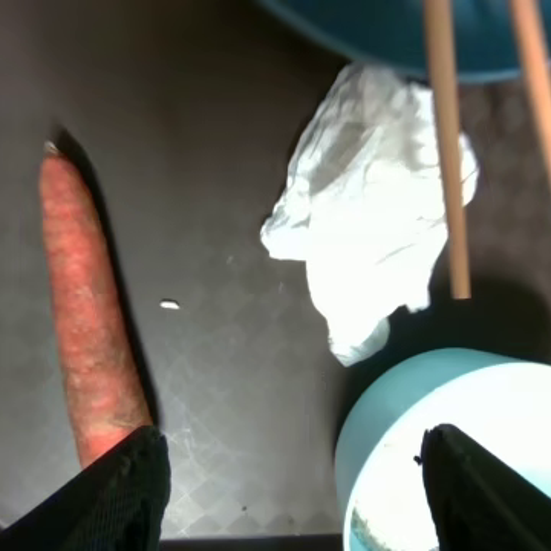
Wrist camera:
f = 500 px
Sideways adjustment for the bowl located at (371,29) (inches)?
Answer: 1.1 in to the right.
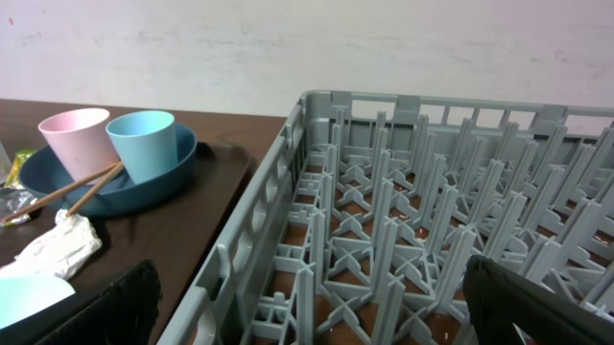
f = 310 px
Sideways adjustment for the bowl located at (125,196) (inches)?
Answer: 7.7 in to the left.
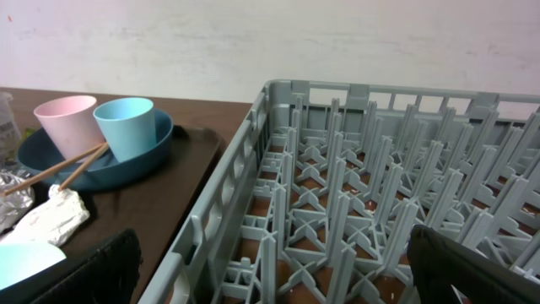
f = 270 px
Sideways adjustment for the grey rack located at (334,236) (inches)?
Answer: 2.3 in to the right.
